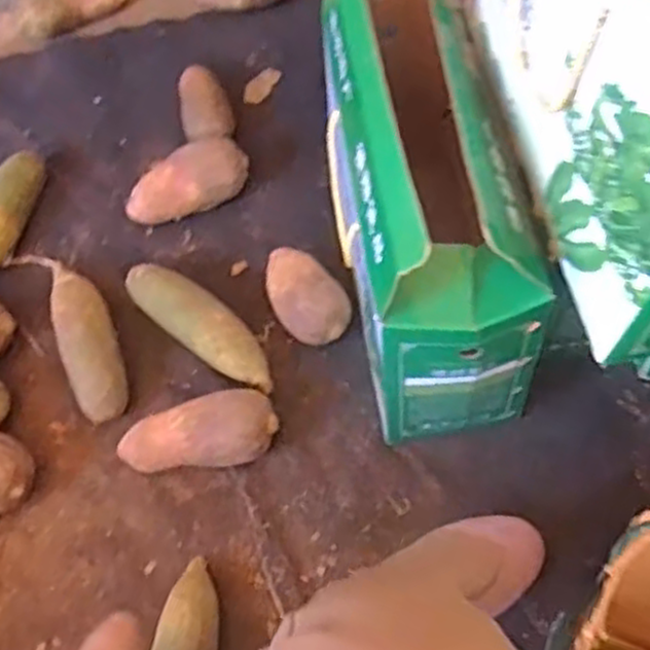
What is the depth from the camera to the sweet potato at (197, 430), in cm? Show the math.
Edges: (116, 451), (279, 419)
Physical size parallel to the image plane ≈ 16.9 cm
Apparent size = √((279 − 116)² + (451 − 419)²) = 166 px
Focal length ≈ 790 px
Distance from the camera = focal length × physical size ÷ apparent size = 790 × 16.9 ÷ 166 = 80.4 cm
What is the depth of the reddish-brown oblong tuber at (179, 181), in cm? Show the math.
Edges: (127, 201), (249, 160)
Physical size parallel to the image plane ≈ 15.6 cm
Apparent size = √((249 − 127)² + (201 − 160)²) = 129 px
Distance from the camera = focal length × physical size ÷ apparent size = 790 × 15.6 ÷ 129 = 95.5 cm
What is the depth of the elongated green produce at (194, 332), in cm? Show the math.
Edges: (128, 270), (273, 386)
Physical size parallel to the image plane ≈ 20.4 cm
Apparent size = √((273 − 128)² + (386 − 270)²) = 186 px
Distance from the camera = focal length × physical size ÷ apparent size = 790 × 20.4 ÷ 186 = 86.6 cm
